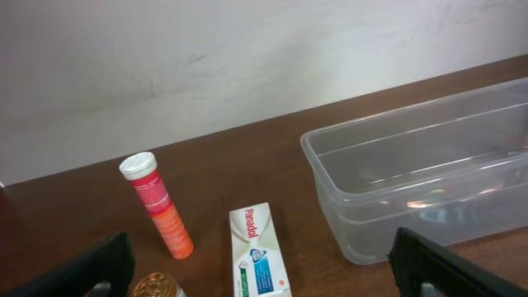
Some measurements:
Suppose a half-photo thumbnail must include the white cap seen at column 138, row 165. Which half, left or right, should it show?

Left

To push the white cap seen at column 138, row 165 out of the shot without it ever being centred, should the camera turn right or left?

Right

